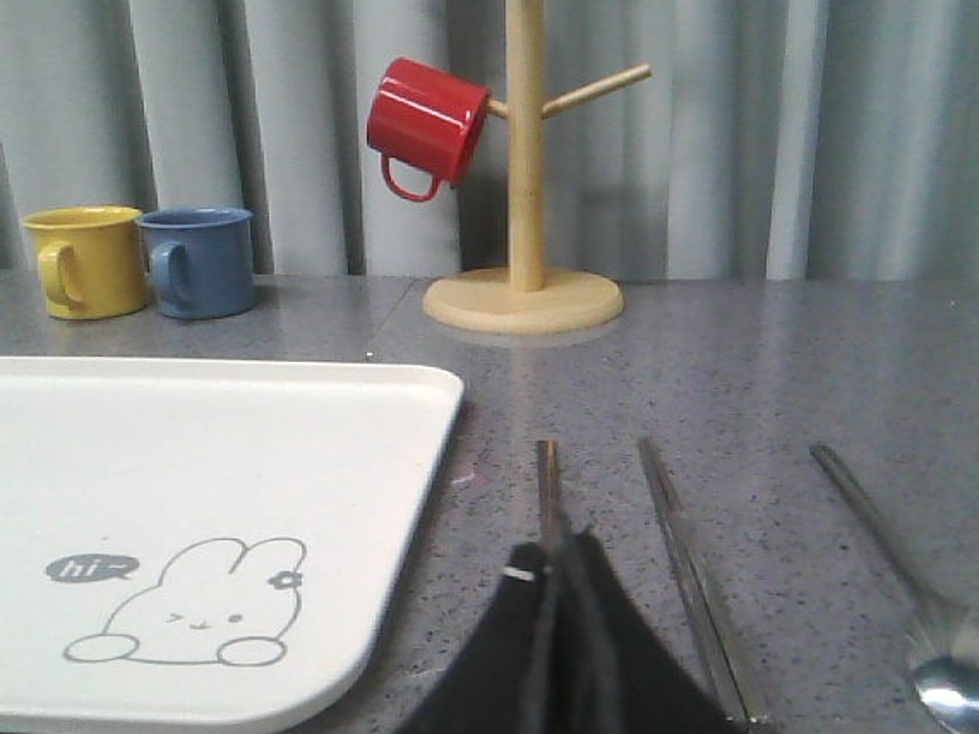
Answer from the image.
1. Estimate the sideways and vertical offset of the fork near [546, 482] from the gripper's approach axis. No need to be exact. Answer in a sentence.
To center the fork near [546, 482] on the tool axis, the gripper moves 4 millimetres to the left and 102 millimetres down.
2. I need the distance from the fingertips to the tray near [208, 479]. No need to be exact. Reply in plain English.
Straight-line range from the fingertips to the tray near [208, 479]: 293 millimetres.
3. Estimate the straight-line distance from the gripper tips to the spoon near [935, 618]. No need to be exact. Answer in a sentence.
The distance from the fingertips to the spoon near [935, 618] is 210 millimetres.
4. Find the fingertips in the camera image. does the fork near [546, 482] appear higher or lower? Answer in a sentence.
In the camera image, the fork near [546, 482] appears higher than the fingertips.
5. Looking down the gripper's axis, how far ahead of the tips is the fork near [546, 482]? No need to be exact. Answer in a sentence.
Along where the gripper points, the separation between its tips and the fork near [546, 482] is 228 millimetres.
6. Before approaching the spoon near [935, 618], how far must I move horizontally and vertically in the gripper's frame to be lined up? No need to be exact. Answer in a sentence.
Aligning the claw with the spoon near [935, 618] in the tool frame takes 124 millimetres to the right and 102 millimetres down.
